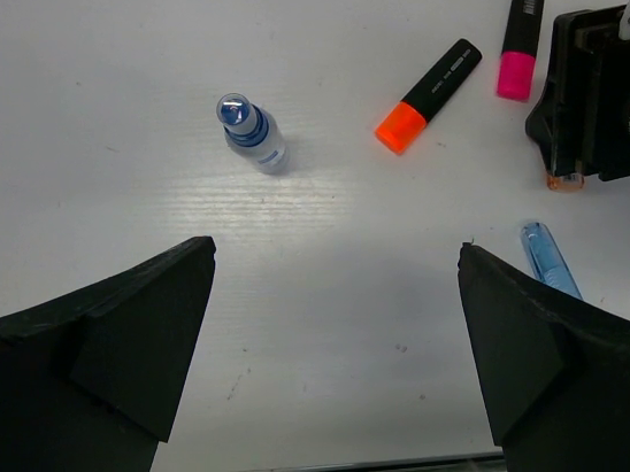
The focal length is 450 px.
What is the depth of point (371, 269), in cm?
34.5
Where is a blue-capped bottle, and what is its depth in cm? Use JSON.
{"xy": [253, 136], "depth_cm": 24.2}
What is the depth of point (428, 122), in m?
0.346
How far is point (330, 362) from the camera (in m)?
0.338
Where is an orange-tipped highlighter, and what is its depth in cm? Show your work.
Location: (409, 118)
Edges: (385, 145), (473, 44)
Size in pixels = sqrt((473 - 385)**2 + (145 - 44)**2) = 134 px
Physical size ~ 10.6 cm
Depth = focal length * physical size / size in pixels = 450 * 10.6 / 134 = 35.6 cm
